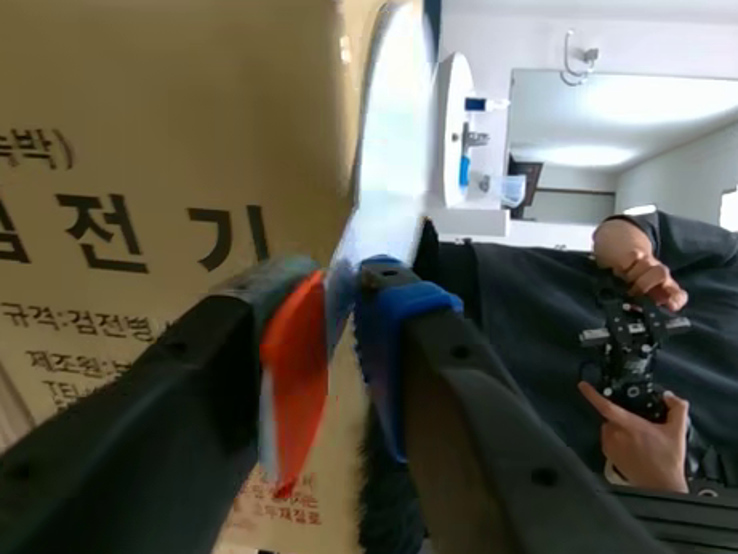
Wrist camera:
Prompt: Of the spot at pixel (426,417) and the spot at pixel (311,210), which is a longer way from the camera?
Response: the spot at pixel (311,210)

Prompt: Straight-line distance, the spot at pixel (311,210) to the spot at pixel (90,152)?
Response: 4 cm

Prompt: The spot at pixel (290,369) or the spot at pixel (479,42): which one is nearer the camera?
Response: the spot at pixel (290,369)

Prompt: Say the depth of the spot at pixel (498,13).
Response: 246 cm

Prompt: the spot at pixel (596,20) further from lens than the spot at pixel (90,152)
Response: yes

